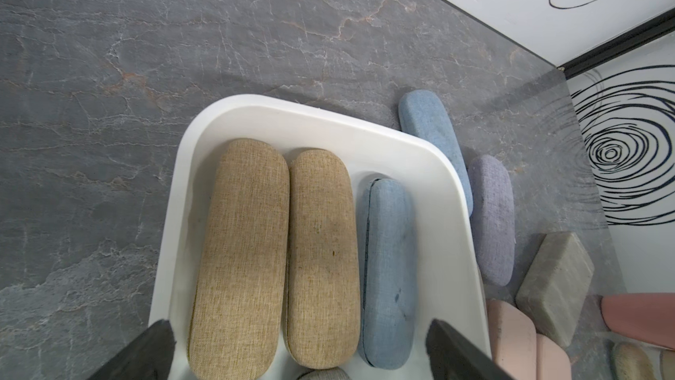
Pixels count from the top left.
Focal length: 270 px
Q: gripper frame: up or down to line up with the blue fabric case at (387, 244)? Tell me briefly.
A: Move down.
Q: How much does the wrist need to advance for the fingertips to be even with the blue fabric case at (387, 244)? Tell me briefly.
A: Close to 5.0 inches.
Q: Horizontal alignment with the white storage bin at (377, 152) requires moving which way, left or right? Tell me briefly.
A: Pretty sure it's right.
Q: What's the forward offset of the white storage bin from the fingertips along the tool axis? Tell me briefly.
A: That'd be 6.5 inches.
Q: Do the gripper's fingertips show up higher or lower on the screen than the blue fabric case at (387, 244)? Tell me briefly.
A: In the image, the gripper's fingertips appear lower than the blue fabric case at (387, 244).
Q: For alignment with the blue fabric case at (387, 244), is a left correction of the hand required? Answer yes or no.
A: no
